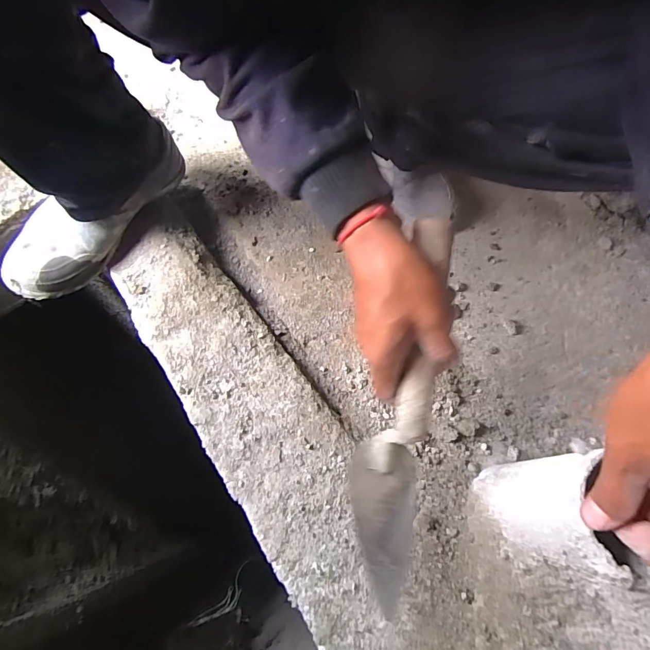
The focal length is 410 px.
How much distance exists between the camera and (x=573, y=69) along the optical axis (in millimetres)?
294

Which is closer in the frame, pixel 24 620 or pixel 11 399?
pixel 24 620

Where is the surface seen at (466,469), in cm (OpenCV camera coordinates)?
(15.6, 15.9, 44.6)

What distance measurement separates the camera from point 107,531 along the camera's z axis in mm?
730

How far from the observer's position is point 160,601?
752 millimetres

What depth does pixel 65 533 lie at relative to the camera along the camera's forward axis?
2.060 ft

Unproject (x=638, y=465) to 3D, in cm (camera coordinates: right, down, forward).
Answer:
(16.6, 7.4, 21.5)

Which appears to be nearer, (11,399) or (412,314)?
(412,314)

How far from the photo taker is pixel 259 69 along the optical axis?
28.5 centimetres

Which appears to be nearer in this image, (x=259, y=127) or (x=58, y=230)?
(x=259, y=127)

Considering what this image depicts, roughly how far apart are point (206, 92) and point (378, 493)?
0.645m

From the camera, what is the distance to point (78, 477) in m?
0.770

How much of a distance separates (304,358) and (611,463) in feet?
1.096

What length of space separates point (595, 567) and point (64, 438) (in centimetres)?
85.3

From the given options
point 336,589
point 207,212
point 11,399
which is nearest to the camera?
point 336,589

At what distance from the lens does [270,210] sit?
577mm

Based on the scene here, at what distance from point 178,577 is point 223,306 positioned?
705 mm

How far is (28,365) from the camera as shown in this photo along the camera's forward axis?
740 millimetres

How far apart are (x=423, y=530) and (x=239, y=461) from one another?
0.196 meters

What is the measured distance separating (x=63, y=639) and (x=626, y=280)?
837 millimetres

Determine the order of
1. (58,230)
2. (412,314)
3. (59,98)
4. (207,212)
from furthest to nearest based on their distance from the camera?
(207,212) > (58,230) > (59,98) > (412,314)

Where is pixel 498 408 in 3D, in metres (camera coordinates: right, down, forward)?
(0.210, 0.101, 0.491)

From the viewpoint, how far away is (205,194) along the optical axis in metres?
0.592
